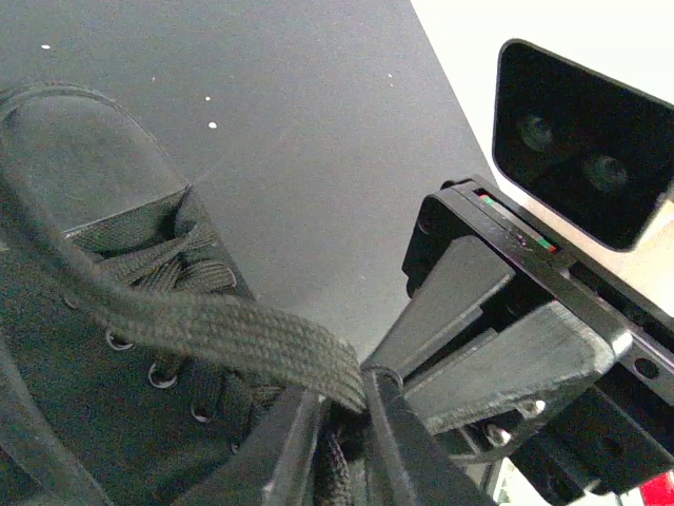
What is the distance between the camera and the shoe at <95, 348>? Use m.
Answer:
Roughly 0.12 m.
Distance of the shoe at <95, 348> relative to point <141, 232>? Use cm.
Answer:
Roughly 4 cm.
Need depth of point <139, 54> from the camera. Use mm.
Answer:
Roughly 208 mm.
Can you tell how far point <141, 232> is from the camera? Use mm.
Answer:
Roughly 130 mm.
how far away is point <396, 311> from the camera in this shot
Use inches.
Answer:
Roughly 12 in.
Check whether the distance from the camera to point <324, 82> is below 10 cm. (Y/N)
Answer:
N.
